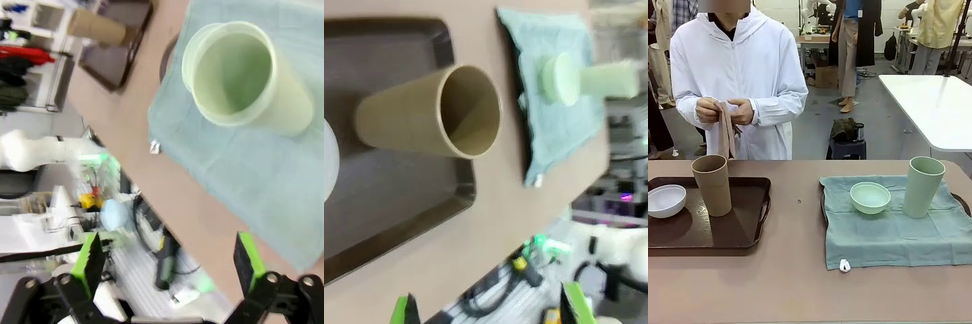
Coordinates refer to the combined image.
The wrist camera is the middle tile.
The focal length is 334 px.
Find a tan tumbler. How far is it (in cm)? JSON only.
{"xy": [426, 122], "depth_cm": 29.0}
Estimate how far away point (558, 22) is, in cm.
76.0
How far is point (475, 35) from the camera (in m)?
0.594
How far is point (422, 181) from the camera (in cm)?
51.8
